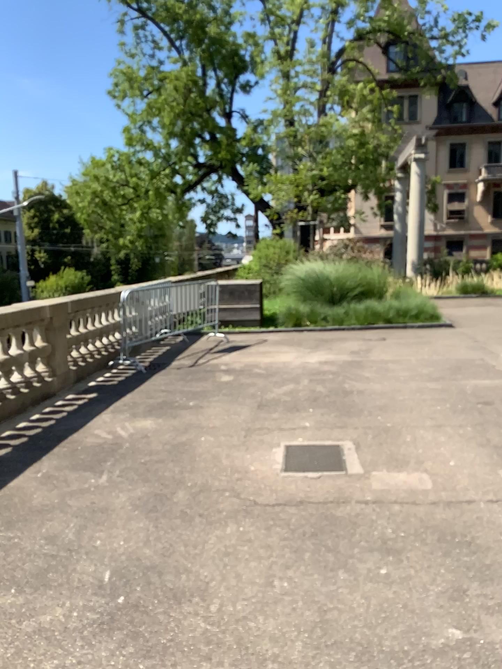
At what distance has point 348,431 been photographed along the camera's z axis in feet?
14.5

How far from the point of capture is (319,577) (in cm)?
252

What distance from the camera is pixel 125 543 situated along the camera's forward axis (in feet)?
9.58

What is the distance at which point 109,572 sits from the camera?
266 centimetres

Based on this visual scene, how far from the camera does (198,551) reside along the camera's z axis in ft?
9.20

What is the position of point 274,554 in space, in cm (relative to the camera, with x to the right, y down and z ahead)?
(12, 114, 274)

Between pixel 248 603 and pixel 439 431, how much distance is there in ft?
7.91

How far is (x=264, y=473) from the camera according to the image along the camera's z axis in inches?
147

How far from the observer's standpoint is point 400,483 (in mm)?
3424

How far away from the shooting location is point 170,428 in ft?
15.8

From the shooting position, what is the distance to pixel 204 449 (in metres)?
4.25

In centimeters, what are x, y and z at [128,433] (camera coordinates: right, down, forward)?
(-105, 92, 474)

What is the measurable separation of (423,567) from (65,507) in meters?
2.13

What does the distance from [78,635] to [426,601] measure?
144 cm

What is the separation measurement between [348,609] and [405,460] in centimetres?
164

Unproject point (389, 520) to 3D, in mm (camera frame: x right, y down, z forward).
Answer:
(764, 1056, 2998)
